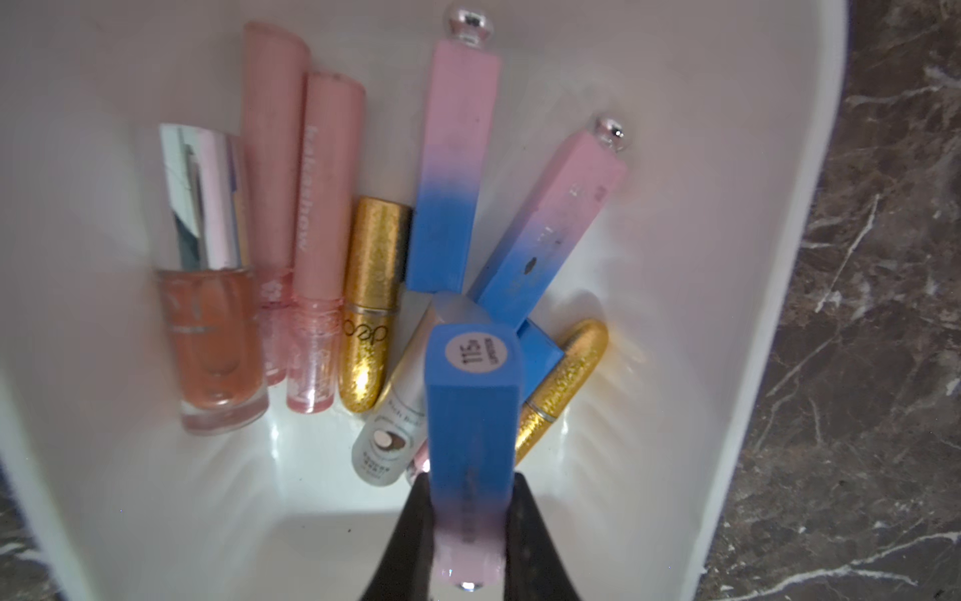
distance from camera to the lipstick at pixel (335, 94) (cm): 9.7
